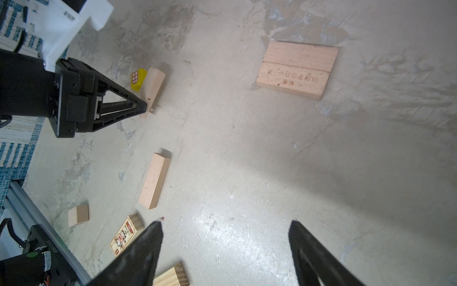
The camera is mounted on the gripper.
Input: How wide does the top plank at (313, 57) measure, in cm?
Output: 2.5
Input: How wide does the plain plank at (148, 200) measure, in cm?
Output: 2.8
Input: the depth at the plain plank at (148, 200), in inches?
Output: 9.4
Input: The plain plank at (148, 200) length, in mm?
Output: 76
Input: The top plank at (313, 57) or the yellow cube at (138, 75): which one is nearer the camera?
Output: top plank
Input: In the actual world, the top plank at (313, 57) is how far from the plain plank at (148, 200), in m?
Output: 0.277
